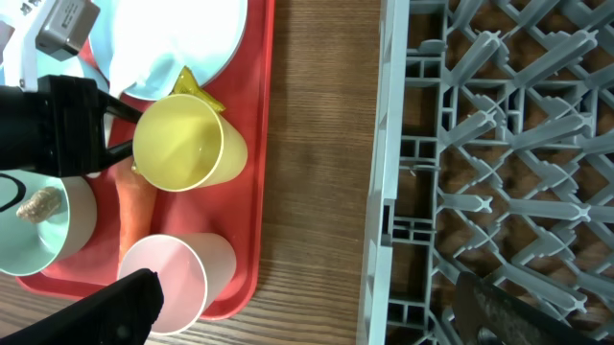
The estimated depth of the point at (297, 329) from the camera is twelve inches.
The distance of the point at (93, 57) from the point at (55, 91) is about eight inches.
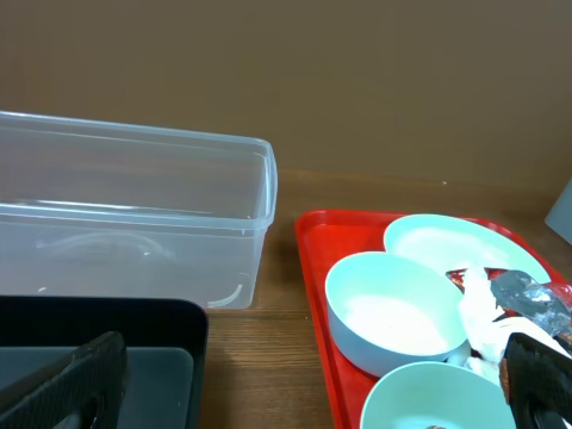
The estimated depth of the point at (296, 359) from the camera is twelve inches.
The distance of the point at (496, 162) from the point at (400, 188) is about seven inches.
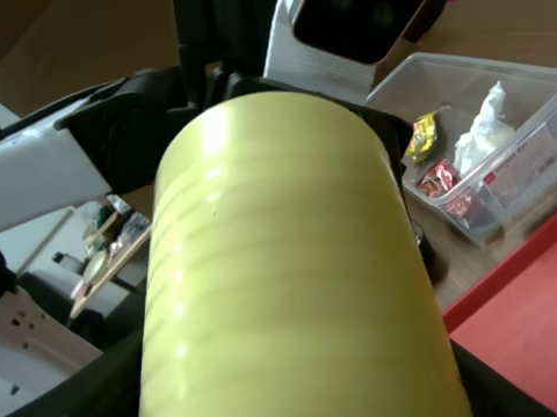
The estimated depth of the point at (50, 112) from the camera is ten inches.
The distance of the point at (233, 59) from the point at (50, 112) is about five inches.
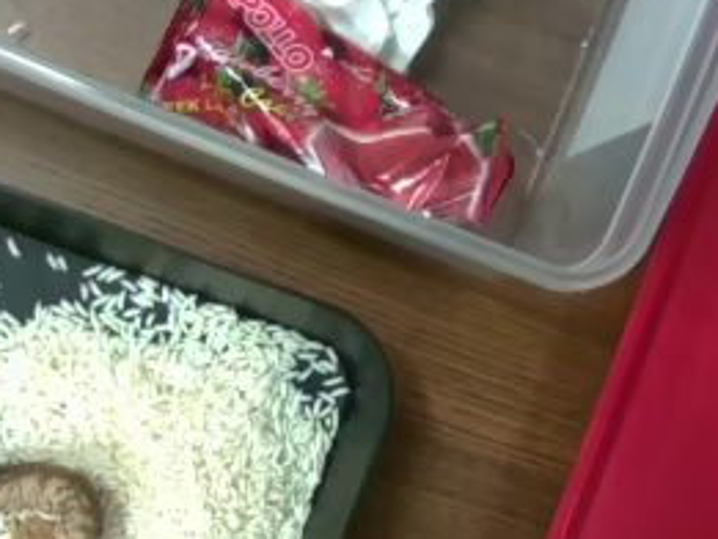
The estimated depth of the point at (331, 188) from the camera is eight inches.
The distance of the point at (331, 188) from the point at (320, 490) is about four inches.
